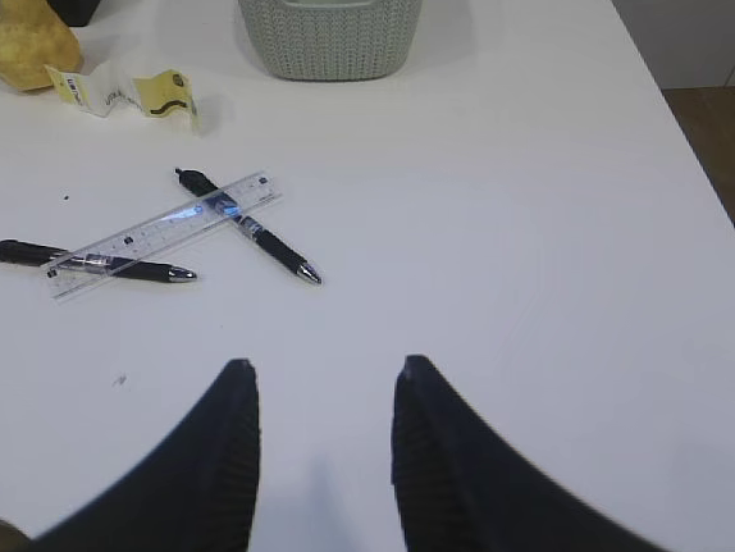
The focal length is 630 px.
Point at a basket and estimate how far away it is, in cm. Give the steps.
Position in the image: (323, 19)
Endpoints: (245, 21), (416, 21)
Size in the image = 416 − 245 = 171 px
Real size ≈ 13.1 cm
Depth = focal length × real size ÷ size in the image = 630 × 13.1 ÷ 171 = 48.3 cm
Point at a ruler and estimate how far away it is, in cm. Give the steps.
Position in the image: (138, 242)
Endpoints: (47, 283), (275, 187)
Size in the image = √((275 − 47)² + (283 − 187)²) = 247 px
Real size ≈ 15.8 cm
Depth = focal length × real size ÷ size in the image = 630 × 15.8 ÷ 247 = 40.3 cm
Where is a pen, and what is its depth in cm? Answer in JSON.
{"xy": [195, 182], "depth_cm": 44.4}
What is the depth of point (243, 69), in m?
0.54
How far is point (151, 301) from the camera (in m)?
0.39
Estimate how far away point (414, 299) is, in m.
0.39
